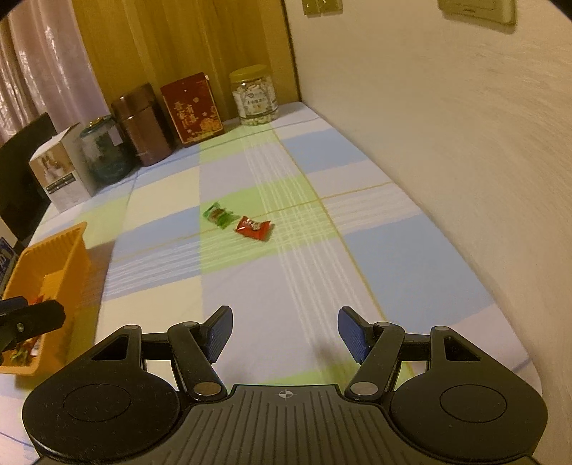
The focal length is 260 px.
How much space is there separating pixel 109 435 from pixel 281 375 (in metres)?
0.202

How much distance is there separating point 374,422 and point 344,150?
1.525 feet

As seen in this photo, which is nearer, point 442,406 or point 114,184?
point 442,406

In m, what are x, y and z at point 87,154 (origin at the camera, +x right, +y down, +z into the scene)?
(-0.495, -0.230, 0.499)

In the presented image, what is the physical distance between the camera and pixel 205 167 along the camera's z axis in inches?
19.62

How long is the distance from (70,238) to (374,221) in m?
0.490

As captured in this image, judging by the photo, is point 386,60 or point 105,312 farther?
point 105,312

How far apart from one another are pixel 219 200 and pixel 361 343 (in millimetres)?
367

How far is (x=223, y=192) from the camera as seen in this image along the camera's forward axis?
0.427m

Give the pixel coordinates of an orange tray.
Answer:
(54, 250)

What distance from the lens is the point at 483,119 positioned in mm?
167

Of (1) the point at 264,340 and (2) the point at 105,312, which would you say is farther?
(2) the point at 105,312

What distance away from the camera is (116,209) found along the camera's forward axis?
477 millimetres

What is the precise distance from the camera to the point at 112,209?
481mm

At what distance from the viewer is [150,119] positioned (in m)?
0.512

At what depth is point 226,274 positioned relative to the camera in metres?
0.310

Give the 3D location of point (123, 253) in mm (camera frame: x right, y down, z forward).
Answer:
(-264, 11, 375)

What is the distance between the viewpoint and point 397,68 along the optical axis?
9.88 inches
